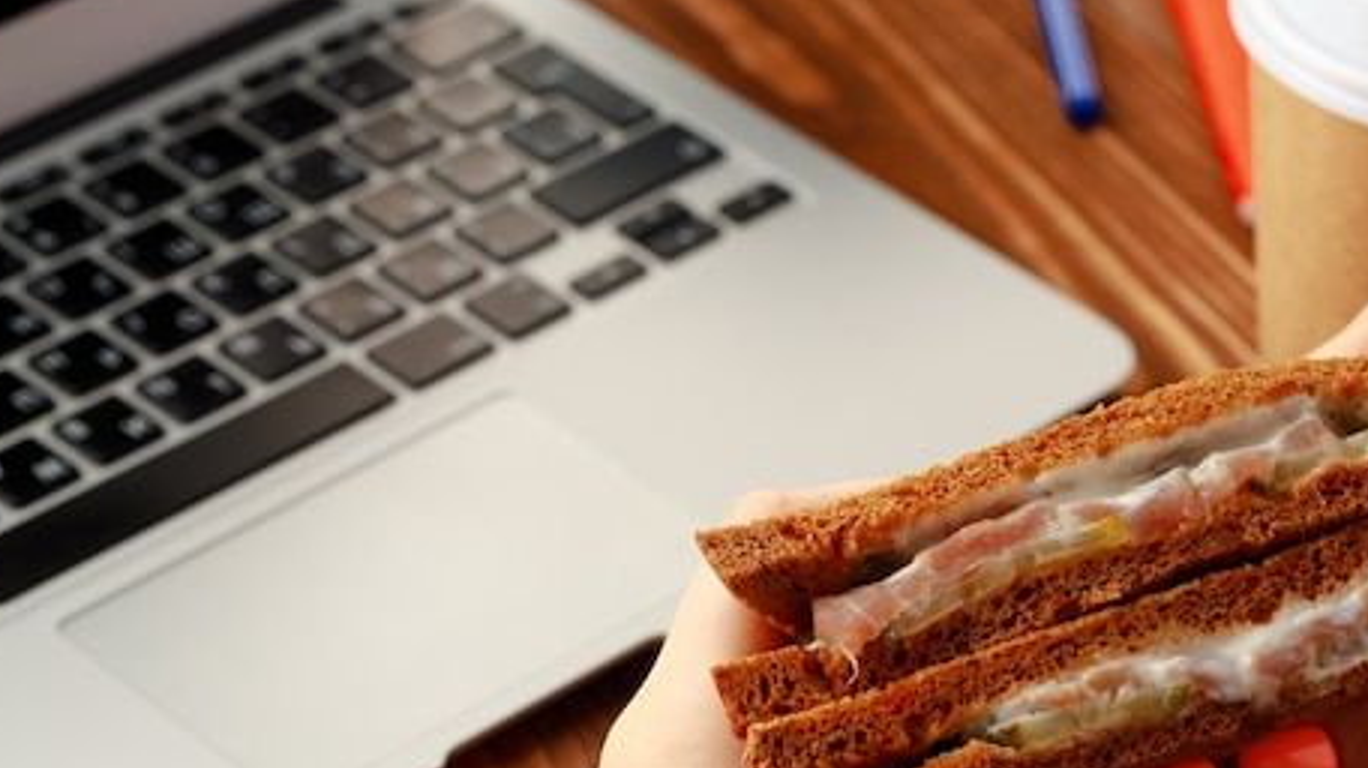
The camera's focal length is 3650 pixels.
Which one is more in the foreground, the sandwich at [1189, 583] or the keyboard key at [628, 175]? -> The sandwich.
